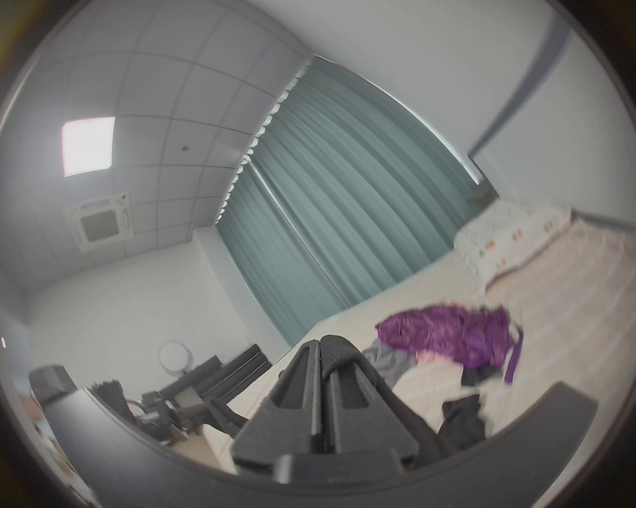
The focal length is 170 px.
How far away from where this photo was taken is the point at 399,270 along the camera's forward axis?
4.989 ft

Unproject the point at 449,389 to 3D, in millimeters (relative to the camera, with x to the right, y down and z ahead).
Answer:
(292, 300, 259)

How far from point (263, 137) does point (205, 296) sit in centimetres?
270.6

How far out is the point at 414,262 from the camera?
4.694ft

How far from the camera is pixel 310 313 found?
228.9cm

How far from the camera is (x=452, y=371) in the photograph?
0.296 meters

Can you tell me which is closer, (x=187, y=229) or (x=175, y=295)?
(x=175, y=295)

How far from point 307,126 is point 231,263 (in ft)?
8.440

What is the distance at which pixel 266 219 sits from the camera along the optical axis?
230.0 centimetres

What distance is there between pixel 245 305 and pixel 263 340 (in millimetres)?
653

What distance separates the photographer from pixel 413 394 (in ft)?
1.046

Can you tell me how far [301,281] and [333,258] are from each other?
607mm

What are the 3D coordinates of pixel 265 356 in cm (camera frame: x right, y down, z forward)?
(-84.8, 165.2, 248.2)

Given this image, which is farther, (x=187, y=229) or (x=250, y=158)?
(x=187, y=229)

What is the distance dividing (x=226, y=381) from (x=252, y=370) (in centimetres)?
45.2

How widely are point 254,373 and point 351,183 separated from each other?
292.4cm

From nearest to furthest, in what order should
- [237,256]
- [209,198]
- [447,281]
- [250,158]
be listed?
[447,281] → [250,158] → [209,198] → [237,256]

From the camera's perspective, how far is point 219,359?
222.9 centimetres

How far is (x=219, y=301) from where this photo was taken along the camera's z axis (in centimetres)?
274.1

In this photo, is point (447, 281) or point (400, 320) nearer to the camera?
point (400, 320)

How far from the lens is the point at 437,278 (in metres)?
0.823

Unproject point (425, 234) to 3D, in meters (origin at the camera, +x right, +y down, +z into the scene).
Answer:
(0.932, -0.168, 1.332)

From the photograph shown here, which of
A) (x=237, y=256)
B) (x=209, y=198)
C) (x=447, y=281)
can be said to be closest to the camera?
(x=447, y=281)
